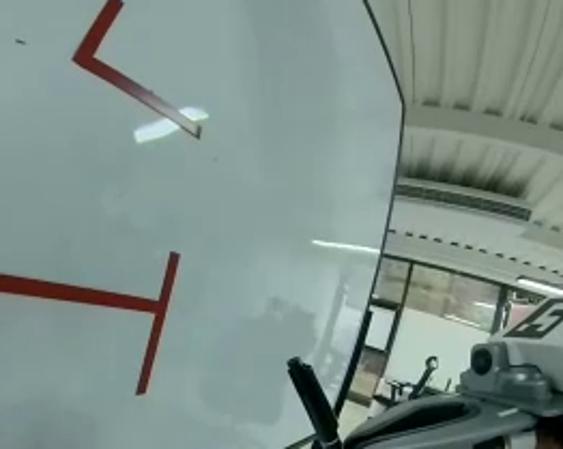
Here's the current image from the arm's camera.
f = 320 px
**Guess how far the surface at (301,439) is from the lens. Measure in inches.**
around 24.2 inches

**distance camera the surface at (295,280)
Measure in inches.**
around 17.7 inches

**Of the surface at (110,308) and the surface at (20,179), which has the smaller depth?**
the surface at (20,179)

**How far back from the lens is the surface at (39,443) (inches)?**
around 5.5 inches

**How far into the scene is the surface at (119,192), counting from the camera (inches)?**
around 8.0 inches

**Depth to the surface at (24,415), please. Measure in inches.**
around 5.2 inches

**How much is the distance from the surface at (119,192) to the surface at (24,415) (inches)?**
around 6.5 inches

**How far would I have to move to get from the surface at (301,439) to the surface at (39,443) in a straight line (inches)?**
around 23.9 inches

